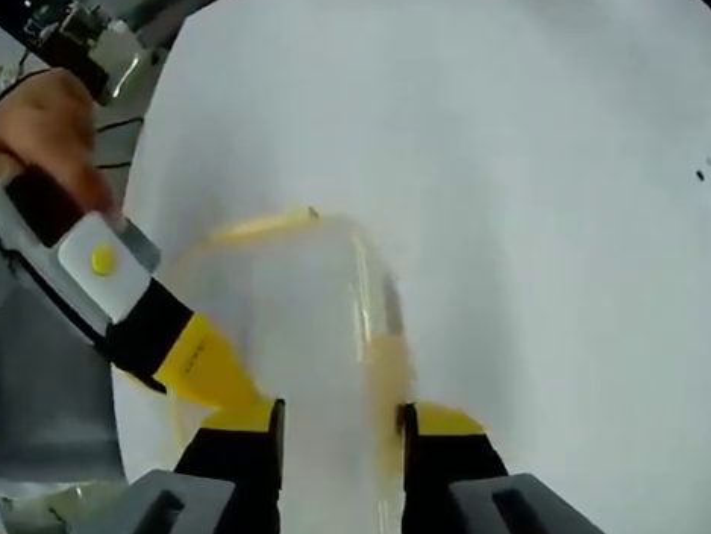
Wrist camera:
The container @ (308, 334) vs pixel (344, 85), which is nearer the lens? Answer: the container @ (308, 334)
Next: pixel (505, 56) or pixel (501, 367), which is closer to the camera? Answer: pixel (501, 367)
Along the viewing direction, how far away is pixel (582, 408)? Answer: 15.5 cm
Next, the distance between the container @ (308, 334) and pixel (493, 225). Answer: 14.3 cm
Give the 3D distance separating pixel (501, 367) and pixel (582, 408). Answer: 7.0 cm
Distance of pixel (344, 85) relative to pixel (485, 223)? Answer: 17.3 cm
